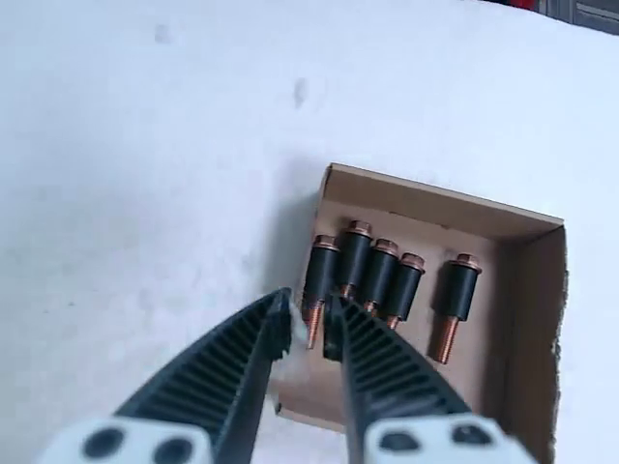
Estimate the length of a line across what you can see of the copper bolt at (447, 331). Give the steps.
Real size ≈ 3.0 cm
Endpoints: (439, 361), (452, 316)
Size in the image = √((452 - 439)² + (361 - 316)²) = 47 px
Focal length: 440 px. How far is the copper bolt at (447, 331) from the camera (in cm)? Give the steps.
Distance = focal length × real size / size in the image = 440 × 3.0 / 47 = 28.1 cm
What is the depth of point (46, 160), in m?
0.285
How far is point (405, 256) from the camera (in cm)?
27.9
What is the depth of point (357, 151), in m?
0.308
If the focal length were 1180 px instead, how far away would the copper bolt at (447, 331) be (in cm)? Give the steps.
Distance = focal length × real size / size in the image = 1180 × 3.0 / 47 = 75.3 cm
